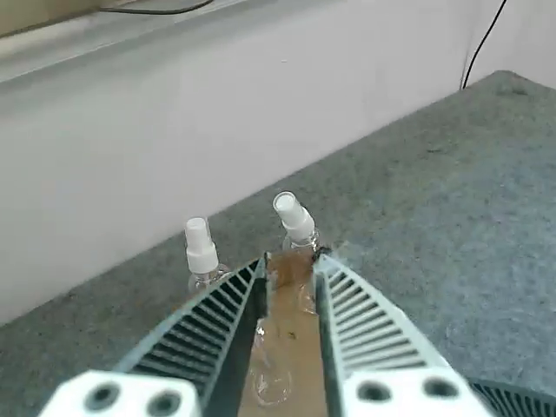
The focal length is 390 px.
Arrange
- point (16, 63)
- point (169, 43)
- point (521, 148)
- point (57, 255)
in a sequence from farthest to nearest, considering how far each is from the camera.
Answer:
point (521, 148)
point (57, 255)
point (169, 43)
point (16, 63)

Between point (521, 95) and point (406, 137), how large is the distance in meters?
0.20

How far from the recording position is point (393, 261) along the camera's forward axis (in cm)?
41.0

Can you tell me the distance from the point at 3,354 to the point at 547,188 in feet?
2.03

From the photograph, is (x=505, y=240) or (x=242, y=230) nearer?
(x=505, y=240)

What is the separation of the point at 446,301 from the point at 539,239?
12.7 cm

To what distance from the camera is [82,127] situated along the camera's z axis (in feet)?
1.27

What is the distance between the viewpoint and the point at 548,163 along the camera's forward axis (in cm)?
48.1

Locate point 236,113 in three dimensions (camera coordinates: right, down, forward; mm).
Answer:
(-48, -112, 465)

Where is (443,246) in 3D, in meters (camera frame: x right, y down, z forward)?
(0.174, 0.040, 0.412)

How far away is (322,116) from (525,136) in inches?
10.70

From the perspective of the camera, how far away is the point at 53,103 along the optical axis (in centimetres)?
36.3

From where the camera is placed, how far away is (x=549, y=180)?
1.506 ft

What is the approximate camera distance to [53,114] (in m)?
0.37

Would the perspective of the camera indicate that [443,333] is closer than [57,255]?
Yes

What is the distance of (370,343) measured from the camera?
8.8 cm

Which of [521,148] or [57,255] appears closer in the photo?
[57,255]

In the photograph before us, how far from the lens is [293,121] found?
51.4cm

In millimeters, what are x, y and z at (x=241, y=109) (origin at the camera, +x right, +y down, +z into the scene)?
(-43, -116, 466)

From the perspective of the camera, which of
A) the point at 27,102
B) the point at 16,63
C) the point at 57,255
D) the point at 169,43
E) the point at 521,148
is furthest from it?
the point at 521,148

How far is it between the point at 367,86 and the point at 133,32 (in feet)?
1.07

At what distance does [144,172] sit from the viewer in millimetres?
442

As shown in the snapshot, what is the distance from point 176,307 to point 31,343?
156 millimetres
